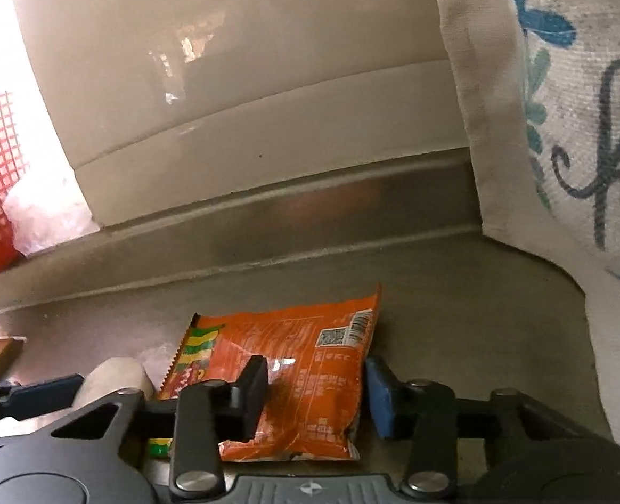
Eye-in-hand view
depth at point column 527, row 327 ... 15.7 centimetres.
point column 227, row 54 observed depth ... 21.7 centimetres.
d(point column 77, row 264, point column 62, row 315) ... 4.8 centimetres.
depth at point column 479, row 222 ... 23.4 centimetres.
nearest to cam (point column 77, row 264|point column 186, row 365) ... Point column 186, row 365.
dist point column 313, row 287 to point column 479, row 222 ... 11.3 centimetres.
